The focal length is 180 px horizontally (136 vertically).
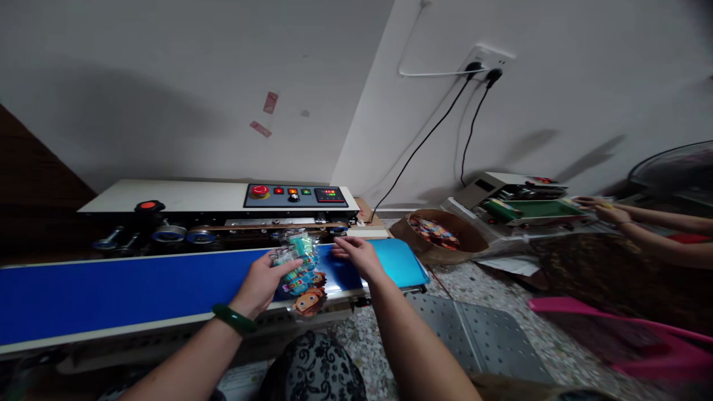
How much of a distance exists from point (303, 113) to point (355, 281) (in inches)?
21.08

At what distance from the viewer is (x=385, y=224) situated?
1268 mm

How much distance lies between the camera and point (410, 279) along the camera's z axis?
44.9 centimetres

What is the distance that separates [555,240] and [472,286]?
56.4 centimetres

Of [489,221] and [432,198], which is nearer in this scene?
[489,221]

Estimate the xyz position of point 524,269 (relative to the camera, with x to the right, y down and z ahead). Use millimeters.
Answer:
(847, 471, 1082)

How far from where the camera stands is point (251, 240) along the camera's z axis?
0.378m

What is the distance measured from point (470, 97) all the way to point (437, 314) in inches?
41.65

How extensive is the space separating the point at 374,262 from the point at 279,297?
188mm

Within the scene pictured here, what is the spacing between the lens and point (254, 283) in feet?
0.786

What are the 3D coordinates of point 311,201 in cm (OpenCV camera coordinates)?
(-11.6, 0.3, 44.3)

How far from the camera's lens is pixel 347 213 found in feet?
1.613

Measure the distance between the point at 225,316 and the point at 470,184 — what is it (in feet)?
4.210

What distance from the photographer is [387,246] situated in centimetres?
53.5

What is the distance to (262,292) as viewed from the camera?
0.769 ft

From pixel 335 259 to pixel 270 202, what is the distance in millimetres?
237

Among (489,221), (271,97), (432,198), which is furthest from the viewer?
(432,198)

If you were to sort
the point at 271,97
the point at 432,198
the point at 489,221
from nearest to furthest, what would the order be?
the point at 271,97
the point at 489,221
the point at 432,198

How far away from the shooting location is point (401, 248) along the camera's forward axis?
1.738ft

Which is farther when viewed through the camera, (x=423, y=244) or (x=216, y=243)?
(x=423, y=244)

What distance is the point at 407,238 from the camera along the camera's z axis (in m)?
1.029

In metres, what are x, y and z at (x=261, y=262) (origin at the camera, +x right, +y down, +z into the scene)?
(-0.156, 0.135, 0.275)
